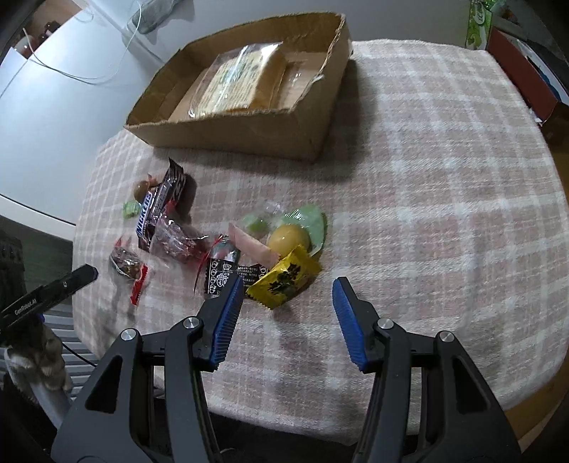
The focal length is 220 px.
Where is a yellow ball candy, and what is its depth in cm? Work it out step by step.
Location: (285, 238)
Endpoints: (267, 245), (308, 234)
Apparent size = sqrt((308 - 267)**2 + (245 - 234)**2) = 42 px
True size ~ 2.9 cm
Distance = focal length * true size / apparent size = 220 * 2.9 / 42 = 15.2 cm
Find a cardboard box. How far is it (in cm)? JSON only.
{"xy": [317, 44], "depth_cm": 19.1}
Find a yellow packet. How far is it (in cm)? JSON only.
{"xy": [297, 269], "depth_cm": 13.6}
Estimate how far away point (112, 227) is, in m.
0.258
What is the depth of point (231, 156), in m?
0.205
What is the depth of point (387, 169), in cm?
15.2
